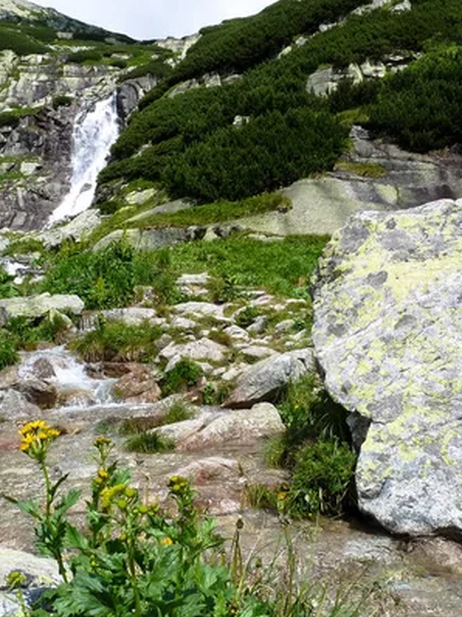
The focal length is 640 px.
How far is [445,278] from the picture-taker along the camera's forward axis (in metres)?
5.51

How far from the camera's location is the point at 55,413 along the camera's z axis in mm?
8459

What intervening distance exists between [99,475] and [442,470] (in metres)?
2.91

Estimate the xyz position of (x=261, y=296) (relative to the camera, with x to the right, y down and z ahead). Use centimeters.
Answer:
(59, -23, 1276)

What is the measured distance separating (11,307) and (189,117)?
21.9 meters

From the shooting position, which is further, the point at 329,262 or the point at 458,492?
the point at 329,262

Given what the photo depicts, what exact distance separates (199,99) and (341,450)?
31350mm

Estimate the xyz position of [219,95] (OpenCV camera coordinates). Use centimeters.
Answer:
(-59, -1040, 3143)

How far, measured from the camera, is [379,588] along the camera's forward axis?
3312mm

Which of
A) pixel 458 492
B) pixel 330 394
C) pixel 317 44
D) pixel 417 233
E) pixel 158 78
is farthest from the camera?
pixel 158 78

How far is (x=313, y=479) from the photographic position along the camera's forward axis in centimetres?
476

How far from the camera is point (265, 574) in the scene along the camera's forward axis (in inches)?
126

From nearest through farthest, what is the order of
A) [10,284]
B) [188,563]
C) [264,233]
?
[188,563] → [10,284] → [264,233]

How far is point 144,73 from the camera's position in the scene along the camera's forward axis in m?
61.4

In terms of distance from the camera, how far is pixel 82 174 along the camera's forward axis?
47.0 meters

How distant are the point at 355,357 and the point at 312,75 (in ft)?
93.4

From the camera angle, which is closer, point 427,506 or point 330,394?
point 427,506

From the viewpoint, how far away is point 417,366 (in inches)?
194

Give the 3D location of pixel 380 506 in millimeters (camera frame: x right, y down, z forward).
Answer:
(992, 1316, 4331)

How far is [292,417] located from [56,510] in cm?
435

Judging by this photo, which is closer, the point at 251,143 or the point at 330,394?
the point at 330,394

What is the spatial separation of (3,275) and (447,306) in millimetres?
11373

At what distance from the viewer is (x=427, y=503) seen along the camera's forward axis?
424 cm
